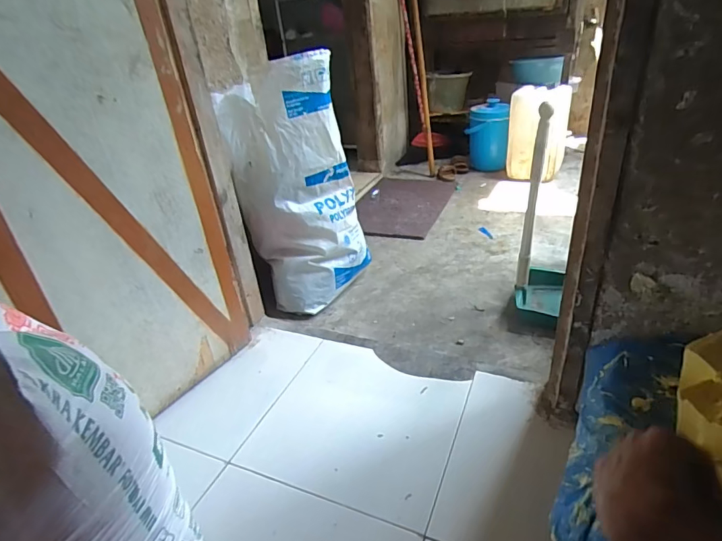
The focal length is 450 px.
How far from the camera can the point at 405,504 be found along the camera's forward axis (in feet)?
2.473

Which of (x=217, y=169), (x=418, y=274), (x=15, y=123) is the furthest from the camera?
(x=418, y=274)

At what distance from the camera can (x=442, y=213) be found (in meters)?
1.872

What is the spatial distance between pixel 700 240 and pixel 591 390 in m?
0.266

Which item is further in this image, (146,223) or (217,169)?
(217,169)

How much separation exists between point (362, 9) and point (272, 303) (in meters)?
1.609

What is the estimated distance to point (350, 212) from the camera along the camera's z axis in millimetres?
1345

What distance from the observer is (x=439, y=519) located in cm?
72.7

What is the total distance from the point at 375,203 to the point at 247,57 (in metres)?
0.843

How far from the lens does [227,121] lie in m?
1.208

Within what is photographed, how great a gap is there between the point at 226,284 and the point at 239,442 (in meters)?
0.366

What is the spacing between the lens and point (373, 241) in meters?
1.696

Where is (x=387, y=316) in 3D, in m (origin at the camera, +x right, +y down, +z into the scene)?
(0.077, 0.131, 1.284)

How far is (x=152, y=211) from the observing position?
88.6 centimetres

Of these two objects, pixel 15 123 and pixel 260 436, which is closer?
pixel 15 123

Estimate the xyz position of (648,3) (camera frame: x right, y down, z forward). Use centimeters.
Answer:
(35.6, -33.0, 55.2)

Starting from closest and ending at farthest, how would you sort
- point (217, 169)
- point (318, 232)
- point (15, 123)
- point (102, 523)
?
point (102, 523) < point (15, 123) < point (217, 169) < point (318, 232)

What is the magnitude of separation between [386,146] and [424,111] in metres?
0.278

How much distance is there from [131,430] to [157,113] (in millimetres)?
609

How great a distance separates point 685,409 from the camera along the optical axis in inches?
22.03

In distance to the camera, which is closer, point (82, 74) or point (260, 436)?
point (82, 74)

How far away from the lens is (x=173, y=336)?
3.183 feet

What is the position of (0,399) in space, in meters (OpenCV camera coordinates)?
(-0.284, 0.102, 0.352)
